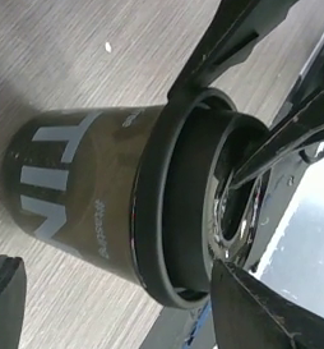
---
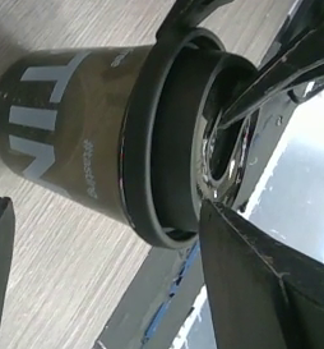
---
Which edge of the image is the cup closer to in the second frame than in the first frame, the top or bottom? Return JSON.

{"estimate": "top"}

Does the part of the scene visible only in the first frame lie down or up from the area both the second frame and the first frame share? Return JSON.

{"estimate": "up"}

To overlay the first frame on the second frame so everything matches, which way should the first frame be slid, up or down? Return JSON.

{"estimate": "up"}

